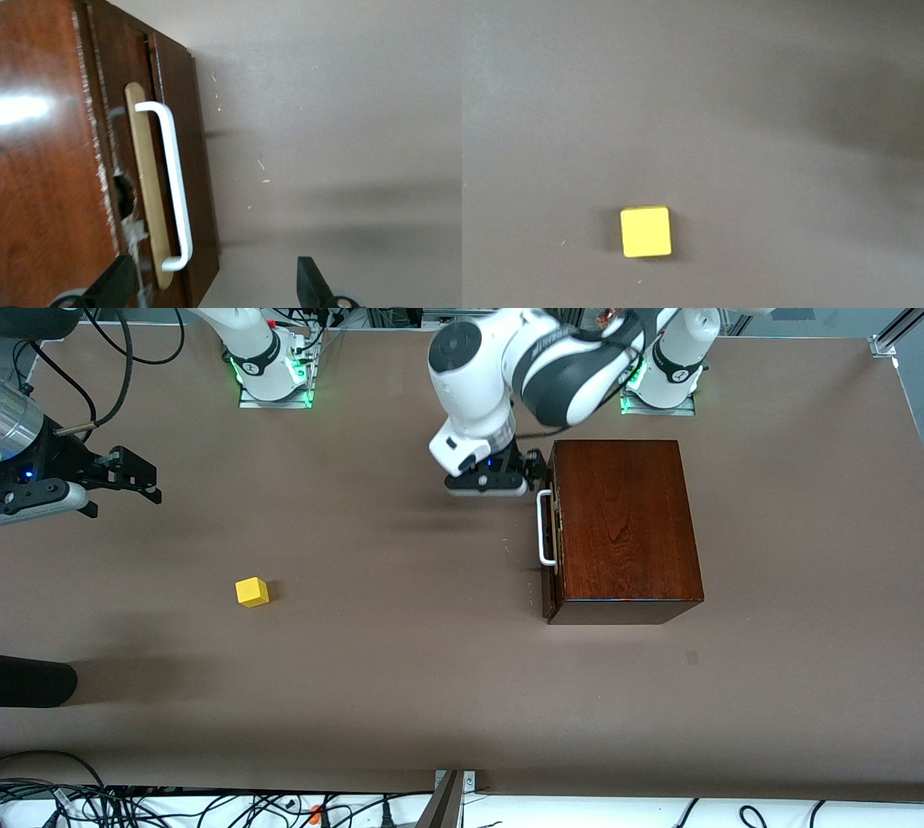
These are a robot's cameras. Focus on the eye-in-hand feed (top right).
Verify: width of the block located at [645, 231] > 10 centimetres?
A: No
B: Yes

A

